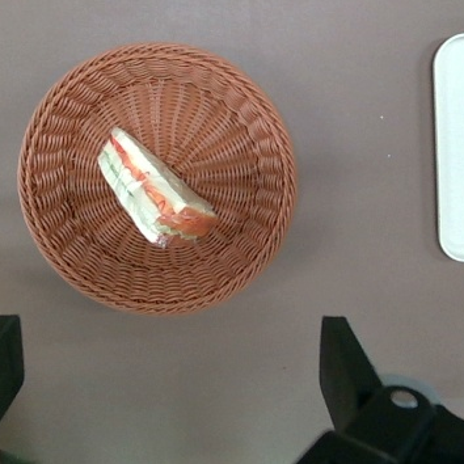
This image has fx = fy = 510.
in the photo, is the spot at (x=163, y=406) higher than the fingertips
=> no
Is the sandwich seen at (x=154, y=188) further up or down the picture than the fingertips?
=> up
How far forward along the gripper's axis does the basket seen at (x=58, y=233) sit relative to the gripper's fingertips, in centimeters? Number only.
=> 38.8
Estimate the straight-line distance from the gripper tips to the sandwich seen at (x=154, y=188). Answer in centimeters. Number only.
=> 32.4
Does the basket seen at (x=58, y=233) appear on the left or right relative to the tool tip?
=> left
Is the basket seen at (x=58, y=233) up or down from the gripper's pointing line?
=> down
